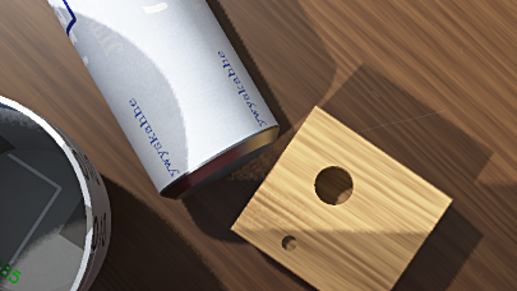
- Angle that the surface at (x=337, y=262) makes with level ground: 0 deg
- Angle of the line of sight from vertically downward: 5 deg
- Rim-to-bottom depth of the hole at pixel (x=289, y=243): 0.4cm
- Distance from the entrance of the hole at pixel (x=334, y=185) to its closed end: 1.7cm
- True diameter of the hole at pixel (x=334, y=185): 1.5cm
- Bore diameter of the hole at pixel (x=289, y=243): 0.6cm
